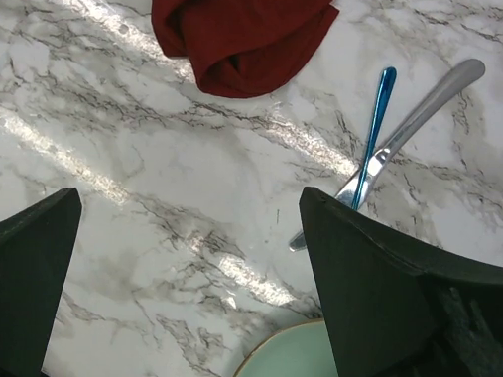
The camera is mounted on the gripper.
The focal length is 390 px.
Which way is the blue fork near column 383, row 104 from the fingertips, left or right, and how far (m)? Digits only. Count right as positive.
0.162

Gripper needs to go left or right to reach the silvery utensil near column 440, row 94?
right

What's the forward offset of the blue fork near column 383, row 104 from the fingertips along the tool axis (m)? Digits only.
0.160

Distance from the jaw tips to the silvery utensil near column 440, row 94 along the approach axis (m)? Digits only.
0.164

